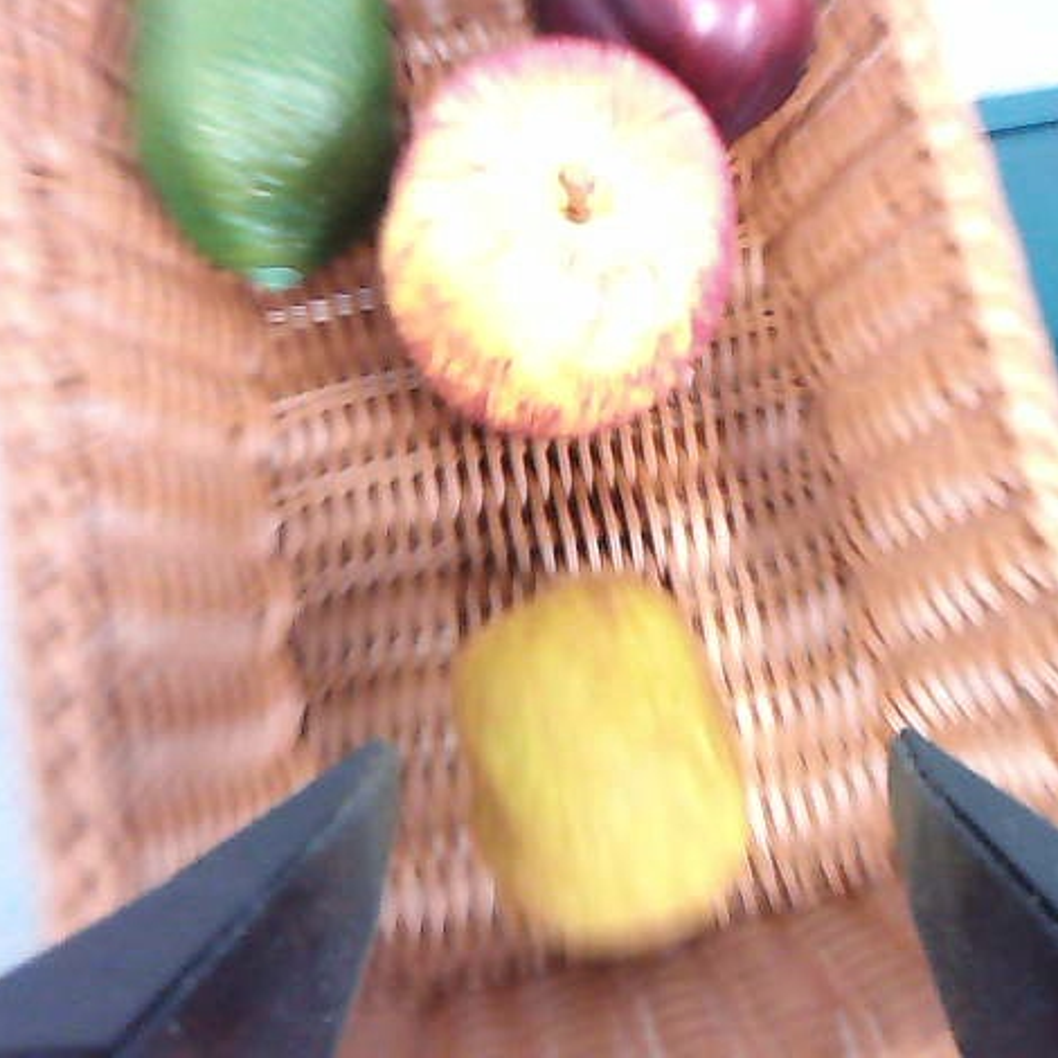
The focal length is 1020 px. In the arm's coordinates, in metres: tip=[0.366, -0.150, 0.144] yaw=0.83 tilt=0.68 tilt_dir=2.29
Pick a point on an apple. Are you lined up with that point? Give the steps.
Apple: pixel (557, 237)
Going straight down, the gripper lands at: (623, 792)
Gap right in the image ≈ -0.013 m
Gap up in the image ≈ 0.095 m
Image right, in the arm's axes = (cos(yaw), sin(yaw)) = (cos(0.83), sin(0.83)) = (0.675, 0.738)
Image up, in the arm's axes = (-sin(yaw), cos(yaw)) = (-0.738, 0.675)
Move = gap right · image right + gap up · image up = -0.013 · (0.675, 0.738) + 0.095 · (-0.738, 0.675) = (-0.079, 0.055) m
New position = tip + move = (0.366, -0.150) + (-0.079, 0.055) = (0.287, -0.095) m
Distance to move = √((-0.079)² + 0.055²) = 0.096 m
Lined up (within 0.02 m)? 0.096 ≥ 0.02, so no
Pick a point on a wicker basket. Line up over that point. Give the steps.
Wicker basket: pixel (262, 541)
Going straight down, the gripper lands at: (623, 792)
Gap right in the image ≈ -0.078 m
Gap up in the image ≈ 0.057 m
Image right, in the arm's axes = (cos(yaw), sin(yaw)) = (cos(0.83), sin(0.83)) = (0.675, 0.738)
Image up, in the arm's axes = (-sin(yaw), cos(yaw)) = (-0.738, 0.675)
Move = gap right · image right + gap up · image up = -0.078 · (0.675, 0.738) + 0.057 · (-0.738, 0.675) = (-0.095, -0.019) m
New position = tip + move = (0.366, -0.150) + (-0.095, -0.019) = (0.271, -0.169) m
Distance to move = √((-0.095)² + (-0.019)²) = 0.097 m
Lined up to begin with (within 0.02 m)? 0.097 ≥ 0.02, so no
